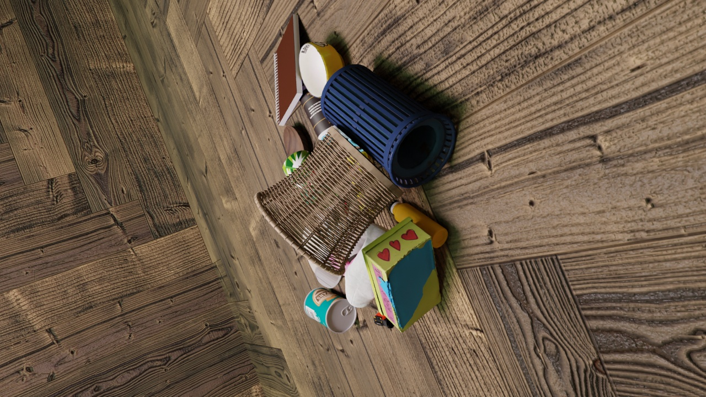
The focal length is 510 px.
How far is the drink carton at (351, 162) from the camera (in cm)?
113.5
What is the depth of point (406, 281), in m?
0.961
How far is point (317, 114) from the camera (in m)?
1.128
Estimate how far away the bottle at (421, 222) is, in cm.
101.6
